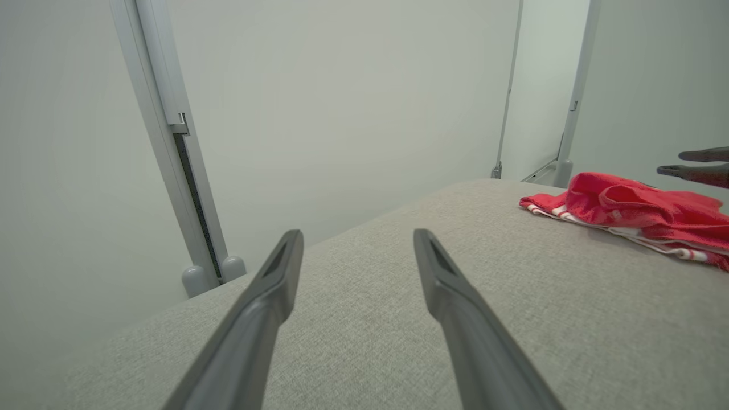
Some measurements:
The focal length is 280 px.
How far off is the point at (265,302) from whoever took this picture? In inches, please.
The depth of the point at (265,302) is 2.8 inches.
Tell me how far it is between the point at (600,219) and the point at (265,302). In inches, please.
The estimated distance from the point at (265,302) to the point at (600,219) is 13.9 inches.
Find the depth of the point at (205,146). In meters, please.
Along the camera's viewing axis, the point at (205,146) is 0.456 meters out.
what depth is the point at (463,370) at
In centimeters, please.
From where the picture was taken, the point at (463,370) is about 6.5 centimeters away.
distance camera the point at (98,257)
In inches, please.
Seen from the camera, the point at (98,257) lies at a depth of 16.3 inches.
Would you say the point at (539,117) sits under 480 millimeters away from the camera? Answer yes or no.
no
